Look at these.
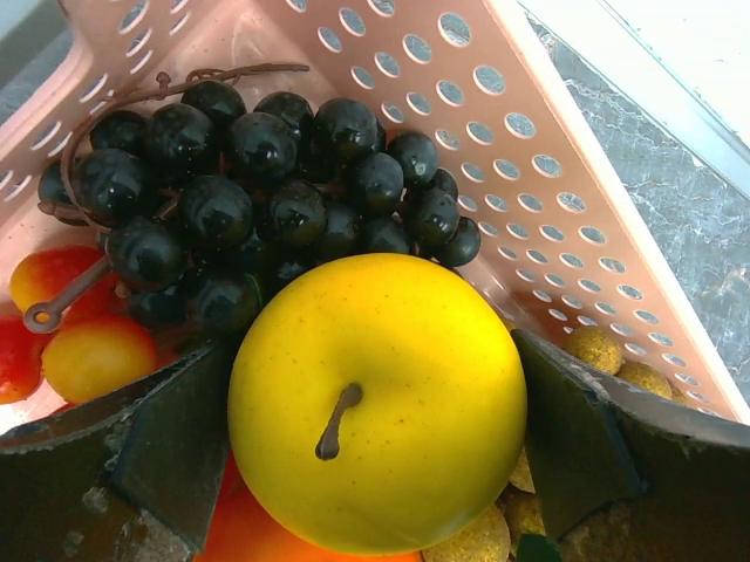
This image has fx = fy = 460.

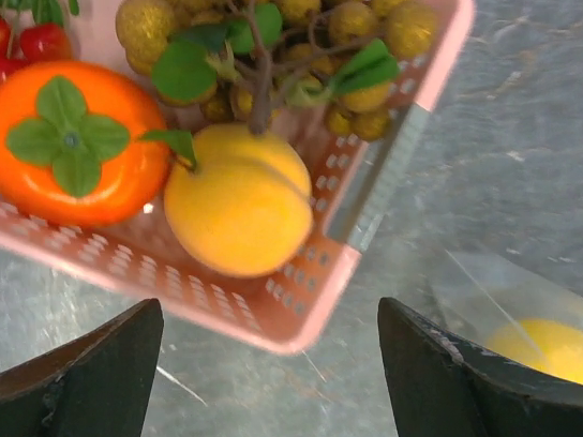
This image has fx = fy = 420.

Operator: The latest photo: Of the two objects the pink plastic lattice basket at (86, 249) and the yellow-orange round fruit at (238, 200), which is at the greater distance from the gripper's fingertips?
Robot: pink plastic lattice basket
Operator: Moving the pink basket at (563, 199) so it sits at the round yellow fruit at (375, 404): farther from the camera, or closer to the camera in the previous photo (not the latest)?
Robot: closer
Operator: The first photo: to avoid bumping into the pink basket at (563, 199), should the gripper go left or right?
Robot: left
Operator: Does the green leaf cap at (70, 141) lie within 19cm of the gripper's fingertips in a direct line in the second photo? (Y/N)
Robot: Y
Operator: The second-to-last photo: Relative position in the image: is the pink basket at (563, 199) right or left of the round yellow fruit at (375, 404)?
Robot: right
